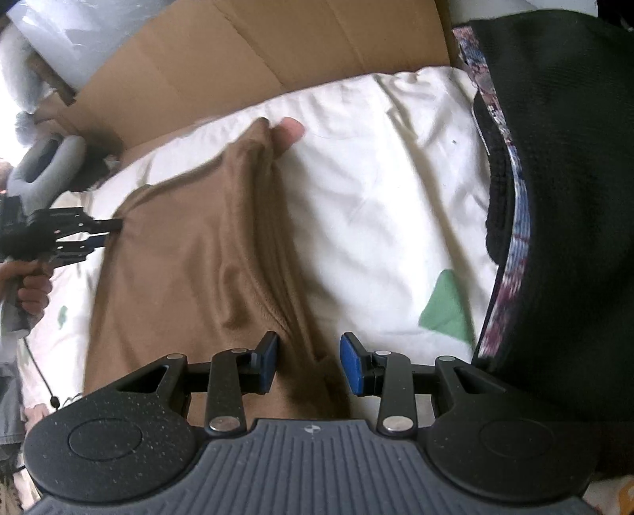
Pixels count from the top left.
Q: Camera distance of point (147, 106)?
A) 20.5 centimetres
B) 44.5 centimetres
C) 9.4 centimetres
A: B) 44.5 centimetres
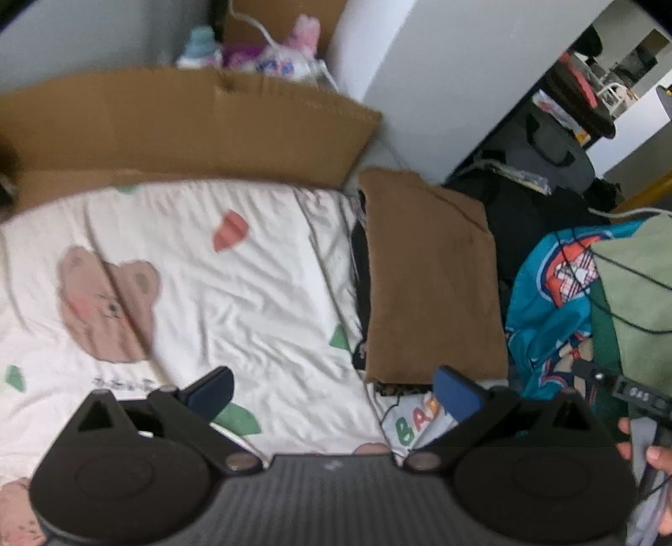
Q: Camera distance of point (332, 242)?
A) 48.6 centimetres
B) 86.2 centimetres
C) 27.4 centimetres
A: A) 48.6 centimetres
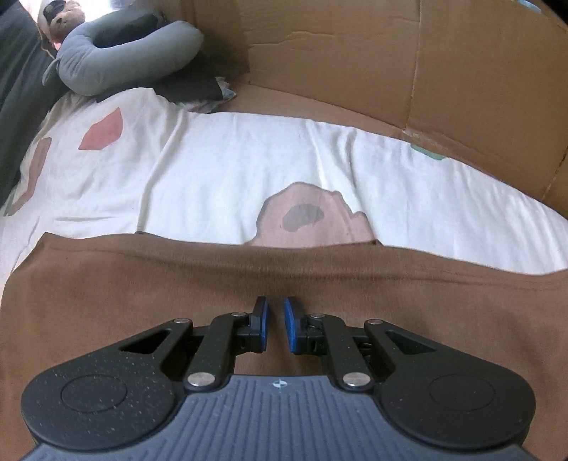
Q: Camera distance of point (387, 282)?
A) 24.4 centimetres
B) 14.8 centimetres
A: B) 14.8 centimetres
